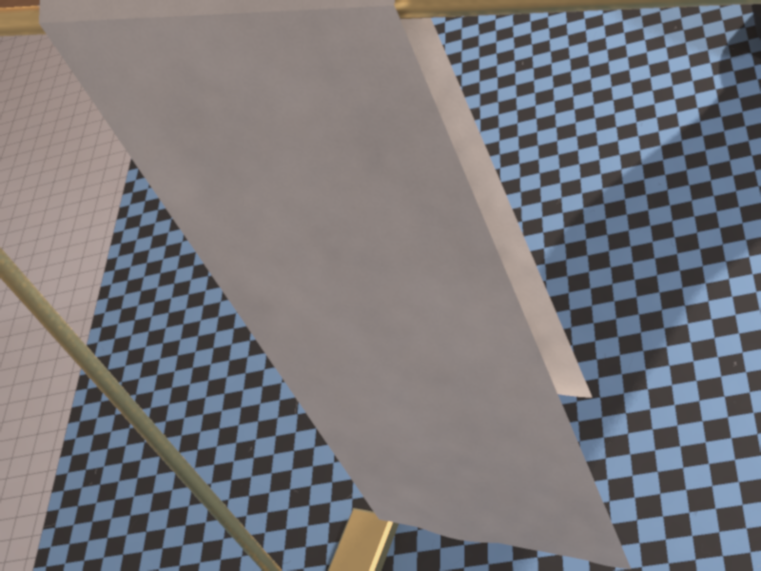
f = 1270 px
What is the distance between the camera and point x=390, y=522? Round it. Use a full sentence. Point x=390, y=522 appears at a camera distance of 77 centimetres.
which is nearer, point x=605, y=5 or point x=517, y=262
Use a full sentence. Between point x=605, y=5 and point x=517, y=262, the one closer to the camera is point x=605, y=5.
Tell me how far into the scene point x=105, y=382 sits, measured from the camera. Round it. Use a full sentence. In this image, the depth of point x=105, y=382 is roughly 55 centimetres.
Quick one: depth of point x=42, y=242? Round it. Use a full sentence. The distance between the lens and point x=42, y=242 is 232 centimetres.
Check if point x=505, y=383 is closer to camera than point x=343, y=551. Yes
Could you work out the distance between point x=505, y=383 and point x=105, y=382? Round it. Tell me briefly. Straight-line distance, point x=505, y=383 to point x=105, y=382: 21 centimetres.
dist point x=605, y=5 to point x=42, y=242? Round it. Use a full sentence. A straight line from point x=605, y=5 to point x=42, y=242 would be 214 centimetres long.
